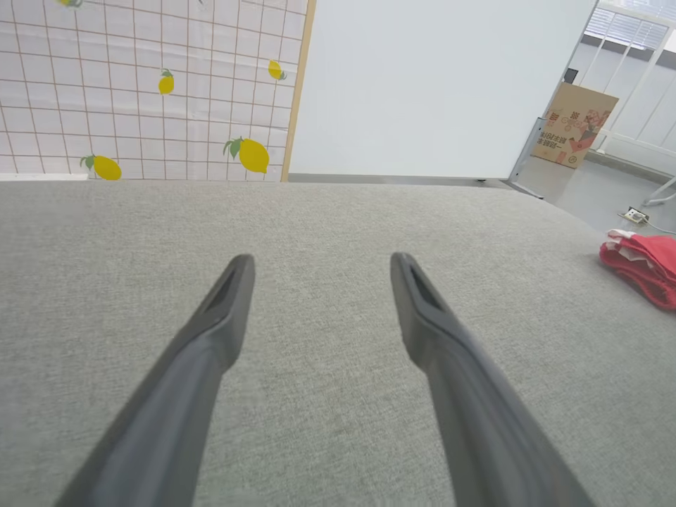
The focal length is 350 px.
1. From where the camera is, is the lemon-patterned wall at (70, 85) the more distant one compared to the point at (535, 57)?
No
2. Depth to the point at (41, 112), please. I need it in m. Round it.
About 0.61 metres
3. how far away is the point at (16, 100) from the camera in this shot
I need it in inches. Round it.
About 23 inches
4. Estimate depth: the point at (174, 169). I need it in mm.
About 791 millimetres
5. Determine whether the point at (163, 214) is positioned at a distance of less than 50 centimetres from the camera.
Yes
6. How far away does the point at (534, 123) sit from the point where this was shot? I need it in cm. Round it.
About 148 centimetres
